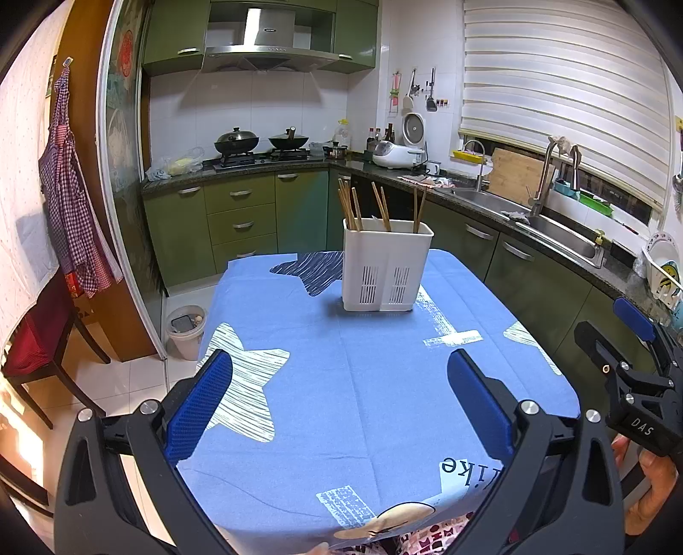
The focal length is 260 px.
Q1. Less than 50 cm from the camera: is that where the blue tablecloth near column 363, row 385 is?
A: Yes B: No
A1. A: Yes

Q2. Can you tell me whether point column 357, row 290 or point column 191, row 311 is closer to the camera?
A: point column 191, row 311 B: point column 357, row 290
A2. B: point column 357, row 290

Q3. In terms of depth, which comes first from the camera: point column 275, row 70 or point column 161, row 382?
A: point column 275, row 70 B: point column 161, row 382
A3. B: point column 161, row 382

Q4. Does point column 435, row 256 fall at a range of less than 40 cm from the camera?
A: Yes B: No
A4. B: No

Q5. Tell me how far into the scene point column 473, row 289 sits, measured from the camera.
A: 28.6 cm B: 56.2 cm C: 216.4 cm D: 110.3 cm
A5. B: 56.2 cm

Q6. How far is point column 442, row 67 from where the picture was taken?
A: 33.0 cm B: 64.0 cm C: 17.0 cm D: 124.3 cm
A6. D: 124.3 cm

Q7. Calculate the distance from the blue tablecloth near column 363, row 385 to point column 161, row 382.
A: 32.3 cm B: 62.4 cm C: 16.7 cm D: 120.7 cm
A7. D: 120.7 cm

